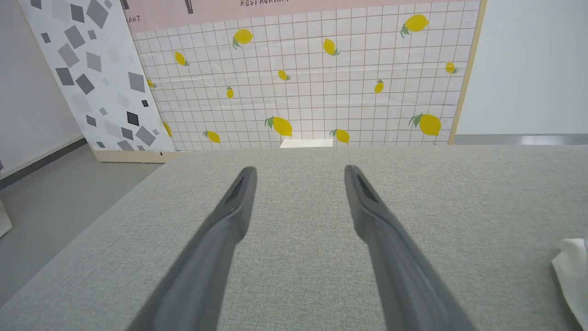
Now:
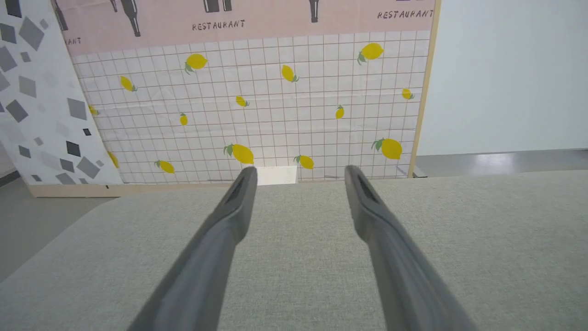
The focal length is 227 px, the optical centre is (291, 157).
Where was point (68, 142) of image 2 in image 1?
[128, 113]
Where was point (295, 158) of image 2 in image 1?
[331, 132]
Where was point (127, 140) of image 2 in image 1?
[179, 111]
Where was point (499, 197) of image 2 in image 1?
[536, 162]
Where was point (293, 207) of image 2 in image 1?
[340, 162]
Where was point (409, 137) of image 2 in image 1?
[449, 113]
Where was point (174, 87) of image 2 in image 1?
[222, 61]
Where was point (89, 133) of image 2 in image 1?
[147, 104]
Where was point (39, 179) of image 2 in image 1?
[103, 145]
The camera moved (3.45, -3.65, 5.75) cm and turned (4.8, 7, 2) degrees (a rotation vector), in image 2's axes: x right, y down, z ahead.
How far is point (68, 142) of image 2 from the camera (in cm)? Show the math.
Match in image 1: (128, 113)
Lens distortion: too large to triangulate
Depth ≈ 95.5 cm
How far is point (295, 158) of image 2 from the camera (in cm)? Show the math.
Match in image 1: (331, 132)
Lens distortion: small
Without the rotation = (331, 132) rotated by (-4.8, -7, -2) degrees = (302, 150)
Parallax in y = 150 - 158 = -8 px, too small to triangulate
Depth ≈ 93.9 cm
